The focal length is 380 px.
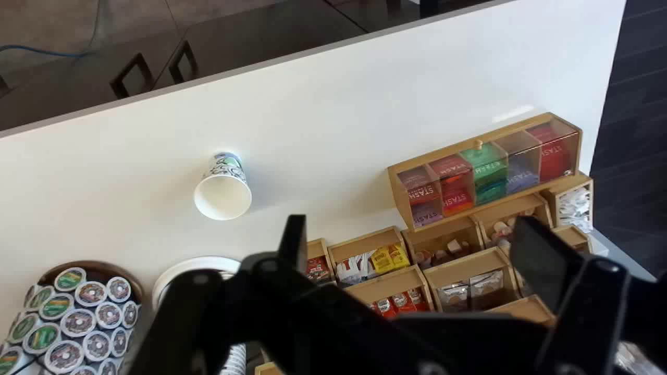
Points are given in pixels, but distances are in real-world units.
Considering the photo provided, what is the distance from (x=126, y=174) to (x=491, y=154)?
2.213ft

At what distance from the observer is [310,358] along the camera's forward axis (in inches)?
3.95

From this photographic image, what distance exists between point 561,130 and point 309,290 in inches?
31.15

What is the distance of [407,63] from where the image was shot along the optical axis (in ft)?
2.206

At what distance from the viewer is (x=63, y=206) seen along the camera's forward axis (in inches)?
27.12

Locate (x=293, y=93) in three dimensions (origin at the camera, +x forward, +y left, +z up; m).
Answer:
(0.661, 0.074, 0.165)

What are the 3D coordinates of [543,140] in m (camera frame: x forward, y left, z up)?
(0.732, -0.396, 0.092)

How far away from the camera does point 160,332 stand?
8.8 centimetres

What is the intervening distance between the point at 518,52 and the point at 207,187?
23.73 inches

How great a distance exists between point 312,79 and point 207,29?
2.164 ft

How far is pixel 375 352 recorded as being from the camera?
7.4 cm

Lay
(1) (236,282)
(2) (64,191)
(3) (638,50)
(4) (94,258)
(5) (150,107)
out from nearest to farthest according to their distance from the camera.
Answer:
1. (1) (236,282)
2. (5) (150,107)
3. (2) (64,191)
4. (4) (94,258)
5. (3) (638,50)

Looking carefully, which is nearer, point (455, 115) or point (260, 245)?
point (455, 115)

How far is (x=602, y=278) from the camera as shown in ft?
0.359

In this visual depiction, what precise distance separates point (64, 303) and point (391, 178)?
2.093ft

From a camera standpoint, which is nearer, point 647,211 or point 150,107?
point 150,107

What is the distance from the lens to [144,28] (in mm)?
1337

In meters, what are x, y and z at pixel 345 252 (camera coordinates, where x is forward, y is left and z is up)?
(0.852, -0.021, -0.142)

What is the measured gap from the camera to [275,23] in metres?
1.007

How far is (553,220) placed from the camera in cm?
87.2

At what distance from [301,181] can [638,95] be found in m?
1.766

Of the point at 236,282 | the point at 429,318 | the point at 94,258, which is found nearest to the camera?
the point at 429,318

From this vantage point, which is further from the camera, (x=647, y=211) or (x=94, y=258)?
(x=647, y=211)
